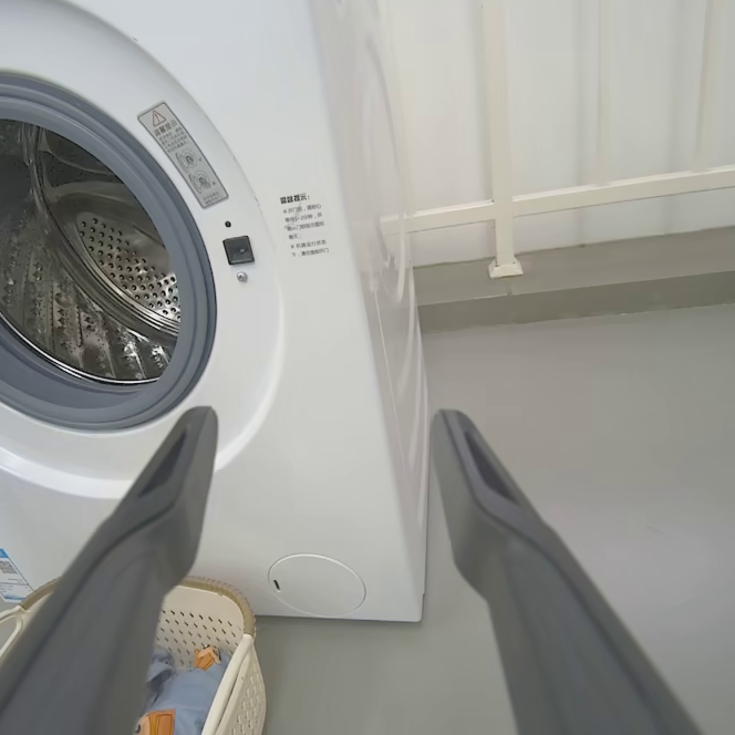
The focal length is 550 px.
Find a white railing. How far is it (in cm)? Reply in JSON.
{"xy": [714, 177], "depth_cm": 102.2}
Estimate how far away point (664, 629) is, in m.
0.53
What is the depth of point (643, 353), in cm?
96.0
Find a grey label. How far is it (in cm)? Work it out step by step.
Location: (158, 118)
Edges: (150, 108), (218, 201)
Apparent span = √((218 − 150)² + (201 − 108)²) = 115 px
True span ≈ 7.9 cm
Depth = focal length × true span ÷ apparent span = 550 × 7.9 ÷ 115 = 37.8 cm
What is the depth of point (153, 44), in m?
0.35
